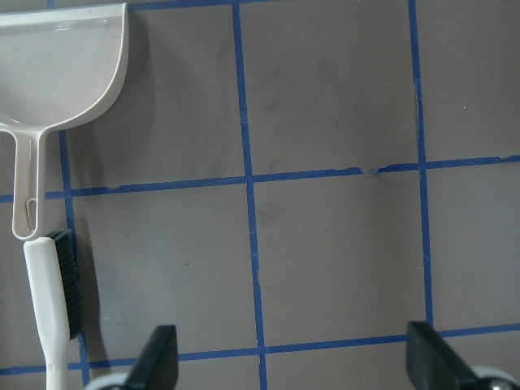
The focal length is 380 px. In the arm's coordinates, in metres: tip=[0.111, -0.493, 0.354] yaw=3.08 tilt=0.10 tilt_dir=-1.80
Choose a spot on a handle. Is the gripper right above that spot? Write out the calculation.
Handle: at (29, 162)
Where the gripper would land: (267, 239)
Gap right in the image ≈ -0.285 m
Gap up in the image ≈ 0.104 m
Image right, in the arm's axes = (cos(yaw), sin(yaw)) = (cos(3.08), sin(3.08)) = (-0.998, 0.062)
Image up, in the arm's axes = (-sin(yaw), cos(yaw)) = (-0.062, -0.998)
Move = gap right × image right + gap up × image up = -0.285 × (-0.998, 0.062) + 0.104 × (-0.062, -0.998) = (0.278, -0.121) m
Target = tip + move = (0.111, -0.493) + (0.278, -0.121) = (0.389, -0.614) m
Distance to move = √(0.278² + (-0.121)²) = 0.303 m
Lined up (within 0.02 m)? 0.303 ≥ 0.02, so no
